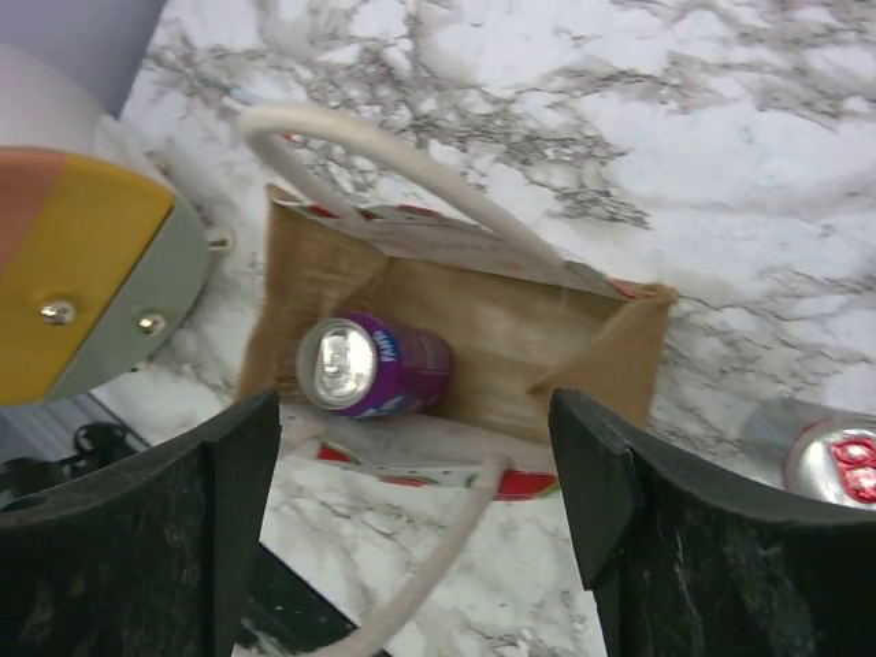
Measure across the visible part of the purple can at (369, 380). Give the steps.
Real span ≈ 5.9 cm
Opposite edges: (359, 417), (386, 322)
Span in pixels = √((386 − 359)² + (417 − 322)²) = 99 px
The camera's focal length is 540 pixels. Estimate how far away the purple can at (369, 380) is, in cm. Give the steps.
Depth = focal length × real span ÷ span in pixels = 540 × 5.9 ÷ 99 = 32.2 cm
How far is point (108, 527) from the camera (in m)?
0.07
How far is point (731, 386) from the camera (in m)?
0.34
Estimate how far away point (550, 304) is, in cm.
38.3
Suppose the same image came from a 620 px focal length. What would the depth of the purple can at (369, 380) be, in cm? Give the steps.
Depth = focal length × real span ÷ span in pixels = 620 × 5.9 ÷ 99 = 36.9 cm
